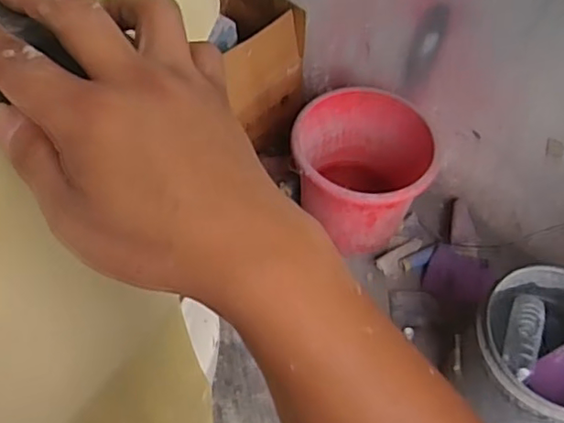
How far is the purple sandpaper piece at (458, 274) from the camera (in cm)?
157.7
